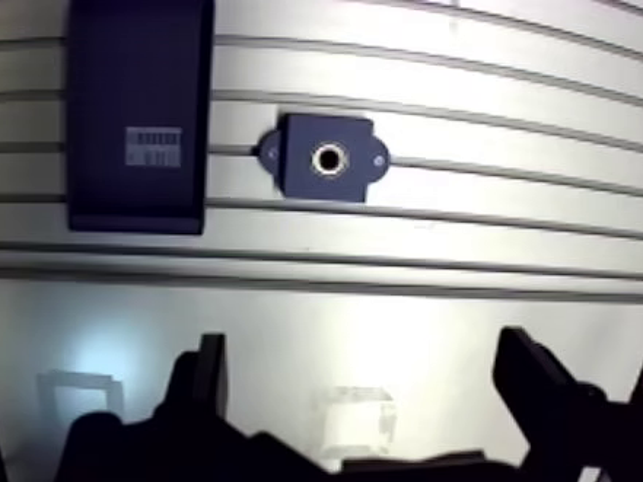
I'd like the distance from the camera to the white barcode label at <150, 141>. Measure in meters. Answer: Approximately 0.485 meters
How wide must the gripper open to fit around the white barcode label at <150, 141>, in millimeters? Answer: Approximately 34 millimeters
